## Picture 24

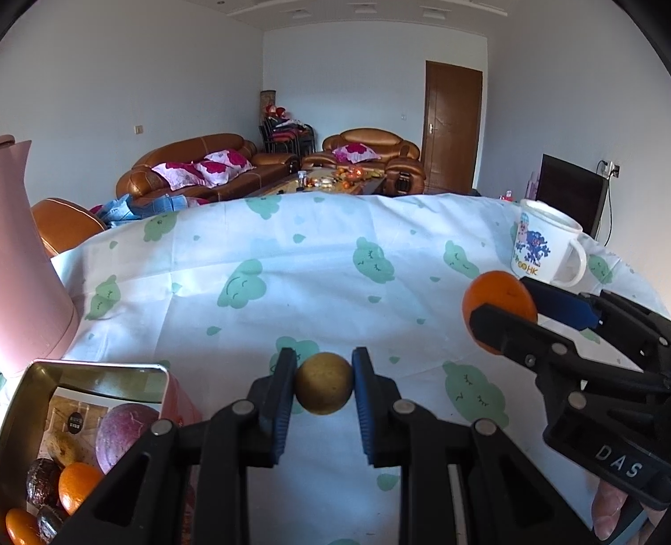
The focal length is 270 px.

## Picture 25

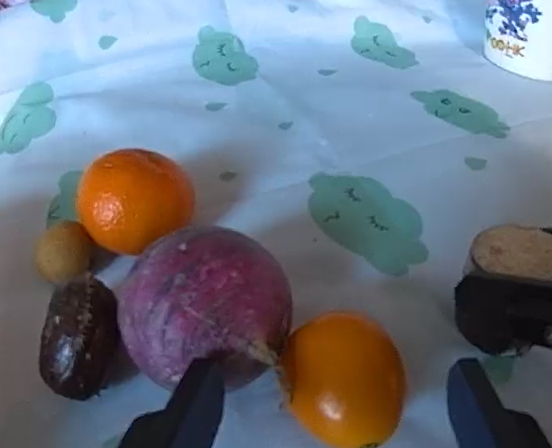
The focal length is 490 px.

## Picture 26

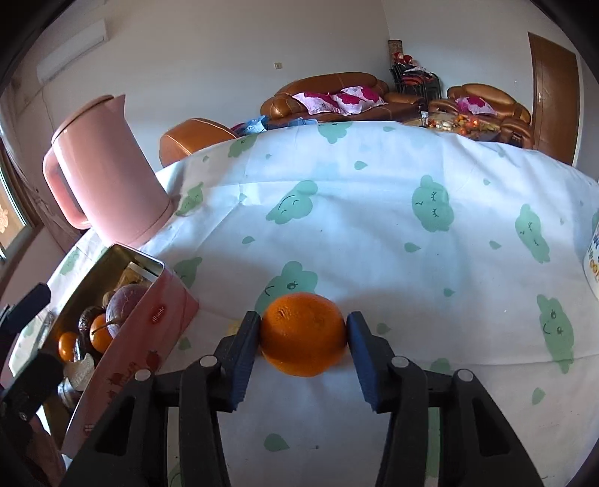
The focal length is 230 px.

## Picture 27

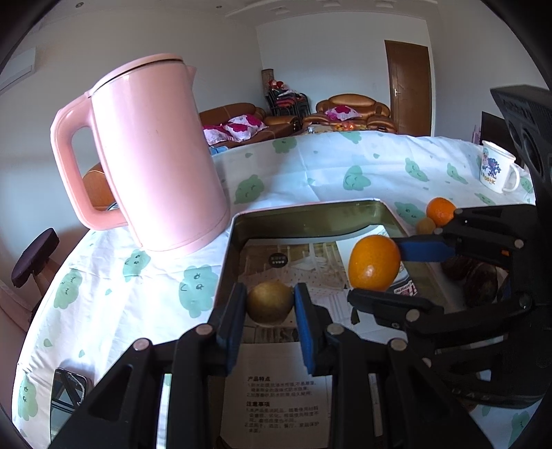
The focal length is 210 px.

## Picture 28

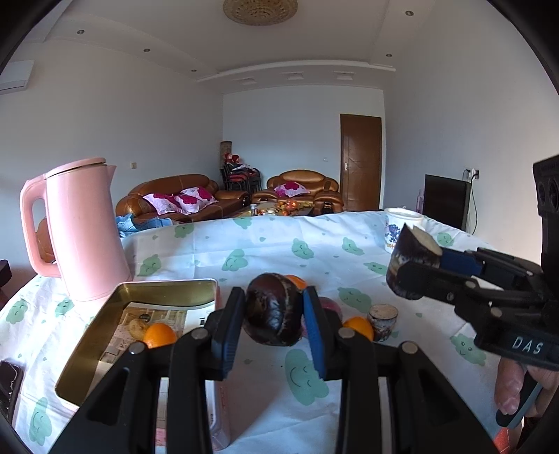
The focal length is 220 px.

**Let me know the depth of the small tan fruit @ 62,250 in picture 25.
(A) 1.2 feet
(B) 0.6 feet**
(B)

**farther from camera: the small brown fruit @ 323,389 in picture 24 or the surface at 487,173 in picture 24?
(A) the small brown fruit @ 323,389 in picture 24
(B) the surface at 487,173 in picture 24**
(B)

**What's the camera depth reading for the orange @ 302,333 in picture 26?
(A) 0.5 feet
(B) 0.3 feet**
(B)

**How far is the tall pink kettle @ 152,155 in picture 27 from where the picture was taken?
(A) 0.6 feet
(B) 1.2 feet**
(A)

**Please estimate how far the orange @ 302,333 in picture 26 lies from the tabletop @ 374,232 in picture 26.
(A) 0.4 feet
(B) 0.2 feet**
(A)

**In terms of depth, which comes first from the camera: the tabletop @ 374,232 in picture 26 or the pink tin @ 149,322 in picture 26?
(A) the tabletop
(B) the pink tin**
(B)

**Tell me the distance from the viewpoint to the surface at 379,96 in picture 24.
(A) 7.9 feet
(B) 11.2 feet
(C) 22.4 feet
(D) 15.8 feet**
(B)

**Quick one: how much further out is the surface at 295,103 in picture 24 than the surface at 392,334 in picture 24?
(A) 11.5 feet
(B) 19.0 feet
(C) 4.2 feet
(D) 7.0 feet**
(A)

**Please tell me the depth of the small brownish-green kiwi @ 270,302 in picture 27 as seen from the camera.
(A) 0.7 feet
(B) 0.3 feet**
(B)

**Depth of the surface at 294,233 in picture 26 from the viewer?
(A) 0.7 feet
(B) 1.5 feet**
(A)

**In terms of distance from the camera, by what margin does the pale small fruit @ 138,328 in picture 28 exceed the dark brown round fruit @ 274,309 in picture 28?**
0.3 feet.

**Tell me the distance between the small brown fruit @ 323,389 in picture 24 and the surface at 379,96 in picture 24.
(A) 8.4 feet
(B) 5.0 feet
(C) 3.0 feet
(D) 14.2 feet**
(D)

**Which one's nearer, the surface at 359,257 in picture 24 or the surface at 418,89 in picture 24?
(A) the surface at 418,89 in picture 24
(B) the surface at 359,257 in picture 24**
(B)

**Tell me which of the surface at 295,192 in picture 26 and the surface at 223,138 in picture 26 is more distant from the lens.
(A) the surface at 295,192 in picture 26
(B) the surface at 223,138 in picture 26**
(B)

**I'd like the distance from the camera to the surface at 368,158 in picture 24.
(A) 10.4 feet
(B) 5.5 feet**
(A)

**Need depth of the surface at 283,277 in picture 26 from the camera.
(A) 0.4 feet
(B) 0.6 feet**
(B)

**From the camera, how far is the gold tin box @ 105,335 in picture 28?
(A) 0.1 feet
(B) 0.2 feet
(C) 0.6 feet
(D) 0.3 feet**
(C)

